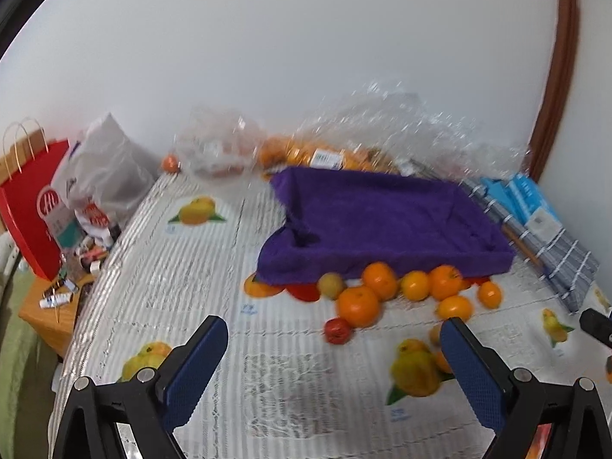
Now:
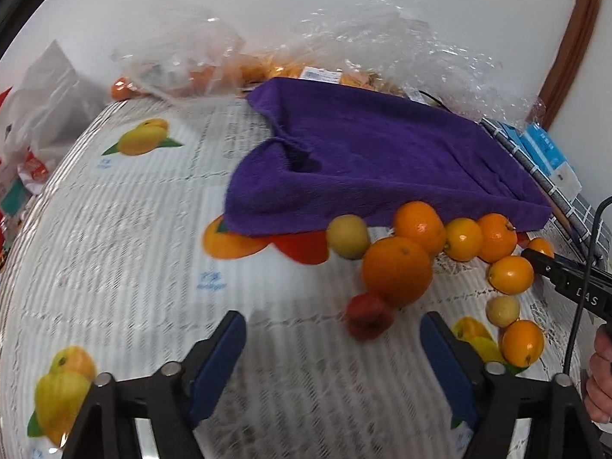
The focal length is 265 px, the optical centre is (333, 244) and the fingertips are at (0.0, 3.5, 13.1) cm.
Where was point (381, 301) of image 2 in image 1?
[343, 324]
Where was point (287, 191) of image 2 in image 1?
[294, 259]
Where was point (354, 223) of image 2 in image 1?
[333, 278]
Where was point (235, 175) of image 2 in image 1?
[262, 249]
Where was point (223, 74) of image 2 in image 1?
[252, 164]
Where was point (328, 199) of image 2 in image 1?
[321, 263]
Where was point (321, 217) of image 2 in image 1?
[315, 274]
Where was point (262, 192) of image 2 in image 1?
[279, 260]
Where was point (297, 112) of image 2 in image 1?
[306, 195]
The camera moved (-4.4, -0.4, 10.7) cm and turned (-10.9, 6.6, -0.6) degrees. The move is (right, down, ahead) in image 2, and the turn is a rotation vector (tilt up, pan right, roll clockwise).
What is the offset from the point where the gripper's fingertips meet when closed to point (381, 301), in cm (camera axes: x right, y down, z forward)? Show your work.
In image 1: (343, 324)
Lens distortion: small
Without the rotation = (343, 324) rotated by (10.9, -6.6, 0.6) degrees = (312, 271)
Parallax in x = 312 − 381 = -69 px
Pixels from centre = 312 − 333 = -21 px
Depth = (focal length × move right − pixels from centre × move ahead) / parallax = (265 × (-4.4) − (-21) × 10.7) / (-69) = (-1166 − (-224.7)) / (-69) = -941.3 / (-69) = 13.6 cm
Right of the camera ≈ 2.6 cm
Down from the camera ≈ 3.1 cm
Offset = (right, down, depth) − fingertips = (2.6, 3.1, 13.6) − (0.0, 3.5, 13.1) = (2.6, -0.4, 0.5) cm
Would closing now pinch that exact spot? maybe
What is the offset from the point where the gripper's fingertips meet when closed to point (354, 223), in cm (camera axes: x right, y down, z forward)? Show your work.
In image 1: (333, 278)
Lens distortion: small
Without the rotation = (333, 278) rotated by (10.9, -6.6, 0.6) degrees = (302, 227)
Parallax in x = 302 − 354 = -52 px
Pixels from centre = 302 − 333 = -31 px
Depth = (focal length × move right − pixels from centre × move ahead) / parallax = (265 × (-4.4) − (-31) × 10.7) / (-52) = (-1166 − (-331.7)) / (-52) = -834.3 / (-52) = 16.0 cm
Right of the camera = (x − centre x) × depth / focal length = (354 − 333) × 16.0 / 265 = 1.3 cm
Down from the camera = (y − centre y) × depth / focal length = (223 − 244) × 16.0 / 265 = -1.3 cm
Offset = (right, down, depth) − fingertips = (1.3, -1.3, 16.0) − (0.0, 3.5, 13.1) = (1.3, -4.8, 2.9) cm
Would closing now pinch that exact spot? no
